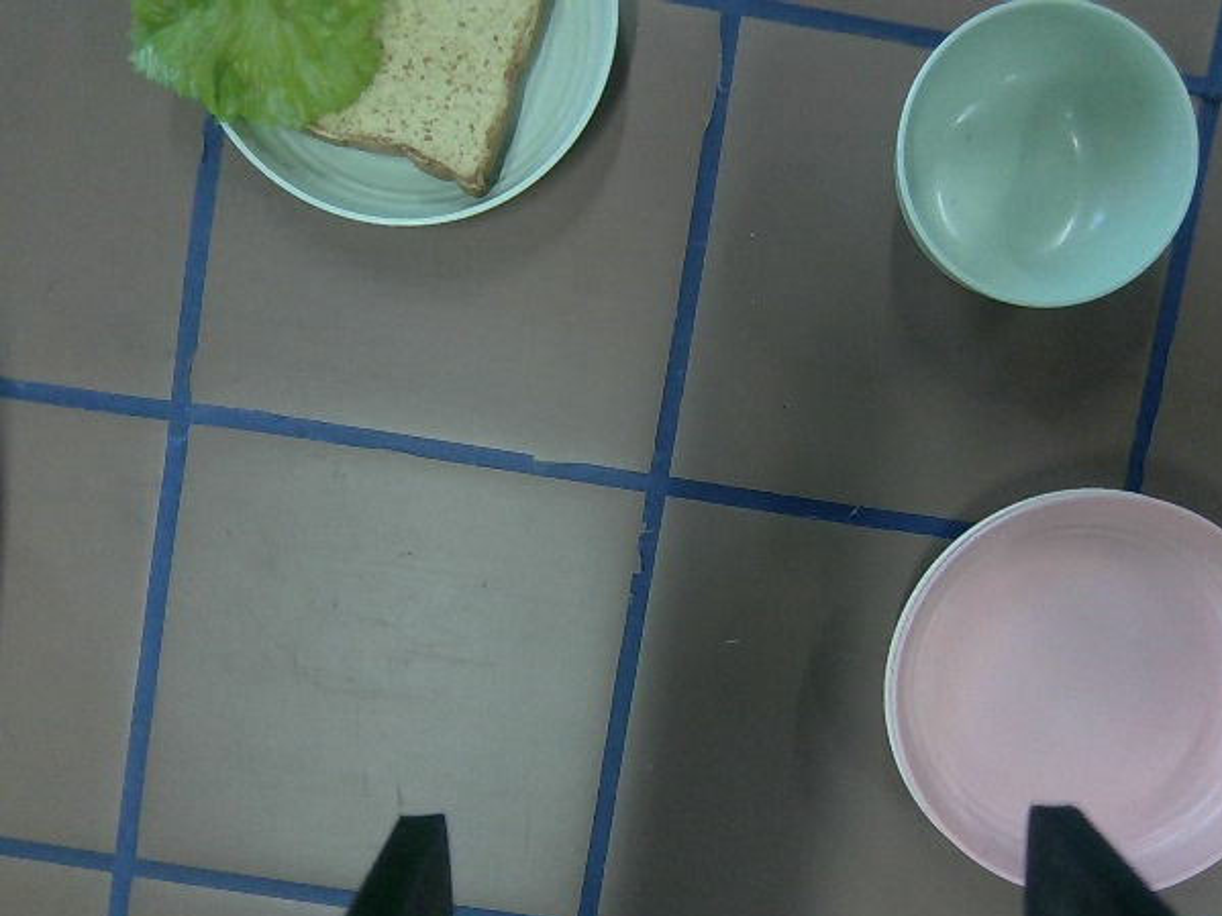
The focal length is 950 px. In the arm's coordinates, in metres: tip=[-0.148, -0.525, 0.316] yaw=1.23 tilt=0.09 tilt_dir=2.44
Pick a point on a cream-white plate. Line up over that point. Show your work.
Cream-white plate: pixel (374, 188)
Where the gripper would land: (669, 585)
Gap right in the image ≈ -0.141 m
Gap up in the image ≈ 0.199 m
Image right, in the arm's axes = (cos(yaw), sin(yaw)) = (cos(1.23), sin(1.23)) = (0.334, 0.942)
Image up, in the arm's axes = (-sin(yaw), cos(yaw)) = (-0.942, 0.334)
Move = gap right × image right + gap up × image up = -0.141 × (0.334, 0.942) + 0.199 × (-0.942, 0.334) = (-0.235, -0.066) m
New position = tip + move = (-0.148, -0.525) + (-0.235, -0.066) = (-0.383, -0.591) m
Distance to move = √((-0.235)² + (-0.066)²) = 0.244 m
Lined up before the move (within 0.02 m)? 0.244 ≥ 0.02, so no
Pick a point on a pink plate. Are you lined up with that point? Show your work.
Pink plate: pixel (1094, 653)
Where the gripper would land: (669, 585)
Gap right in the image ≈ 0.218 m
Gap up in the image ≈ -0.040 m
Image right, in the arm's axes = (cos(yaw), sin(yaw)) = (cos(1.23), sin(1.23)) = (0.334, 0.942)
Image up, in the arm's axes = (-sin(yaw), cos(yaw)) = (-0.942, 0.334)
Move = gap right × image right + gap up × image up = 0.218 × (0.334, 0.942) + (-0.040) × (-0.942, 0.334) = (0.110, 0.192) m
New position = tip + move = (-0.148, -0.525) + (0.110, 0.192) = (-0.038, -0.333) m
Distance to move = √(0.110² + 0.192²) = 0.221 m
Lined up (within 0.02 m)? 0.221 ≥ 0.02, so no
